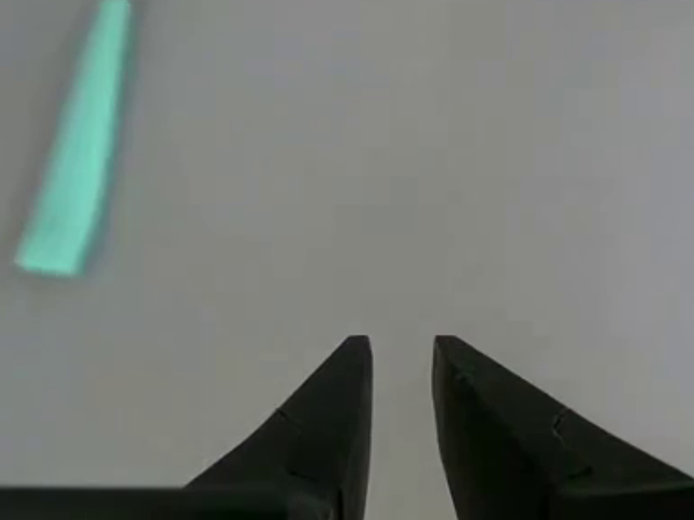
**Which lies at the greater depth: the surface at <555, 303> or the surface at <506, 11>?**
The surface at <506, 11>

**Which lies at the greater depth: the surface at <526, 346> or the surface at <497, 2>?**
The surface at <497, 2>

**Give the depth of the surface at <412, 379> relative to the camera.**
190 mm

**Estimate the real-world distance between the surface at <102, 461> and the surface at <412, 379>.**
100 mm

